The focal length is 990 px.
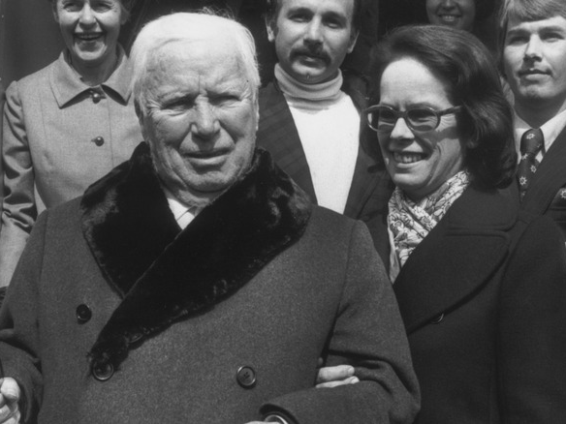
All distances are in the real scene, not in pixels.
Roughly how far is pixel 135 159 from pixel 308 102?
2.67 feet

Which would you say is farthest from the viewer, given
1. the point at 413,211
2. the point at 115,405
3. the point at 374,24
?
the point at 374,24

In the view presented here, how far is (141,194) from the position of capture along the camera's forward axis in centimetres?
229

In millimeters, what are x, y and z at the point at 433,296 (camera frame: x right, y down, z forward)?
(359, 202, 2371)

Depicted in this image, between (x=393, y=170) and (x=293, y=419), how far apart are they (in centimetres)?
77

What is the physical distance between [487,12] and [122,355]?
1.78m

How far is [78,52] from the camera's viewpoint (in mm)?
3063

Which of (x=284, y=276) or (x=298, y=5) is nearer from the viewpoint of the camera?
(x=284, y=276)

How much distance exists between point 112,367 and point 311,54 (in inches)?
48.4

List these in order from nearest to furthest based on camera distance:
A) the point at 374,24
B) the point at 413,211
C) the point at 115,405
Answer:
the point at 115,405
the point at 413,211
the point at 374,24

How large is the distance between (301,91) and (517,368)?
1.14 m

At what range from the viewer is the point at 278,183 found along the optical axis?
7.52ft

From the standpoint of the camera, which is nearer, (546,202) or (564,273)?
(564,273)

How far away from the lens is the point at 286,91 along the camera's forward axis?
3011 millimetres

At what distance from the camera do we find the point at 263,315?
7.11 ft

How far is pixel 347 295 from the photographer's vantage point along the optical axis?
2.22 m

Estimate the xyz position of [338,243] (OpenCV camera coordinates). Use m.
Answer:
(0.13, 0.07, 2.27)

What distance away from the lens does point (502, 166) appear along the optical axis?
8.15 ft

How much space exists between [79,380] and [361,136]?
1.07m

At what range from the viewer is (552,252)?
2.29m

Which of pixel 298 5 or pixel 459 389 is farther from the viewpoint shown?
pixel 298 5

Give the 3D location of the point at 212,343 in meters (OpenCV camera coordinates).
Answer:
(-0.15, 0.28, 2.14)

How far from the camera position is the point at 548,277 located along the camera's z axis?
227 centimetres
